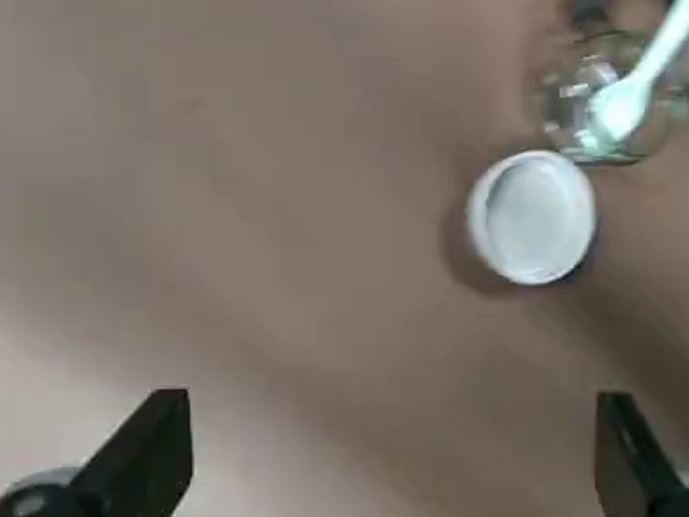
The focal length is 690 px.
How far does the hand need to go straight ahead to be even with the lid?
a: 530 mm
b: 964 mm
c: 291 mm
c

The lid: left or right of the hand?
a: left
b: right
b

